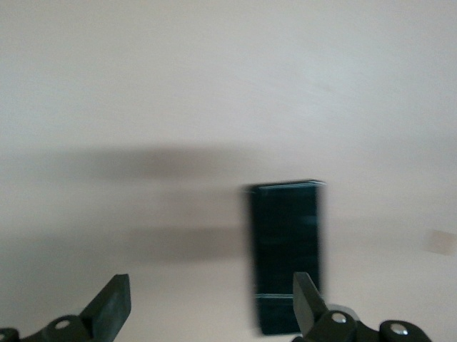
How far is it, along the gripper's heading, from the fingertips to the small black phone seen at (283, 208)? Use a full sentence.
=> The approach-axis offset between the TCP and the small black phone seen at (283, 208) is 0.106 m.
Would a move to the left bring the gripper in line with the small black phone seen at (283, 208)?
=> no
